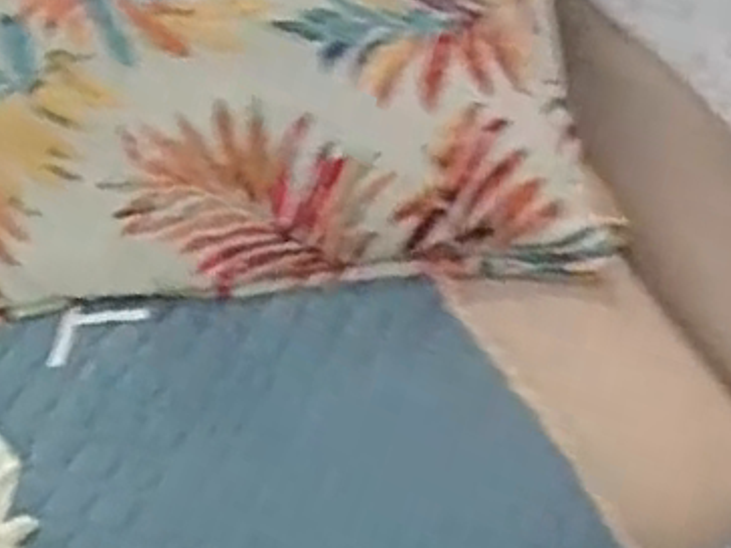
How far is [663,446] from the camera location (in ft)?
3.58

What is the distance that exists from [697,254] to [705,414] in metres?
0.26

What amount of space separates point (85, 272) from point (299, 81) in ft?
0.96

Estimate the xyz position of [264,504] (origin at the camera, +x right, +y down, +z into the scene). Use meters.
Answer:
(-0.090, 0.205, 1.107)

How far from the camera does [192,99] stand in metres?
1.23

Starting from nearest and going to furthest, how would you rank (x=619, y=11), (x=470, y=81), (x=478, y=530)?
(x=478, y=530) → (x=470, y=81) → (x=619, y=11)

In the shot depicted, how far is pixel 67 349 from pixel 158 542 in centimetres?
23.2

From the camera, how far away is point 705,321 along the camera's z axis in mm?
1295

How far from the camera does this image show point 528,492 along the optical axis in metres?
1.09

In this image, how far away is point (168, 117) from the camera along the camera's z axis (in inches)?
48.40

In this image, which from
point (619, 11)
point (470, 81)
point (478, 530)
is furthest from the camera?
point (619, 11)

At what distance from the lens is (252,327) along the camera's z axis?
1239mm

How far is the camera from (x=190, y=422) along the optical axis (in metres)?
1.15

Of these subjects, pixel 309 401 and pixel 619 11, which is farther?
pixel 619 11

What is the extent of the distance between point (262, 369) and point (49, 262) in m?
0.25

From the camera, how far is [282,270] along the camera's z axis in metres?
1.25

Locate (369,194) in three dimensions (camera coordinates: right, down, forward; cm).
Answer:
(0.4, -7.8, 120.4)

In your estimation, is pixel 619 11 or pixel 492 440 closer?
pixel 492 440

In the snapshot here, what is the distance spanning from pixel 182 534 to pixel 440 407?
0.26 meters

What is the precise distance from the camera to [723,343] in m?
1.28

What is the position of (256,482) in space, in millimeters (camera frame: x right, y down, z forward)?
(-98, 187, 1117)

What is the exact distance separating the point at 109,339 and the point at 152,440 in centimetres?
12.4

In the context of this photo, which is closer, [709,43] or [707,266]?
[709,43]
